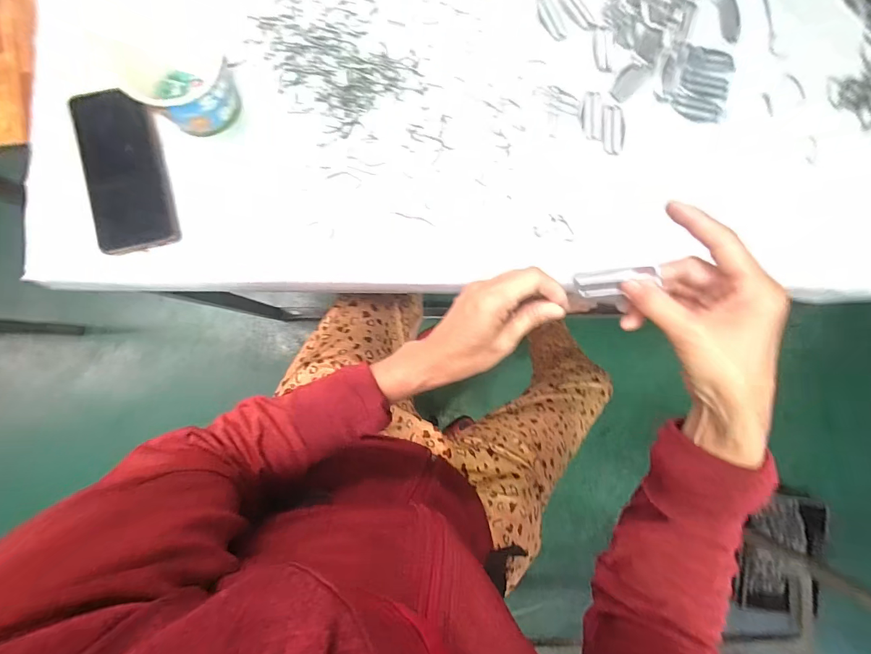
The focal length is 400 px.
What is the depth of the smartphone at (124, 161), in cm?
41.2
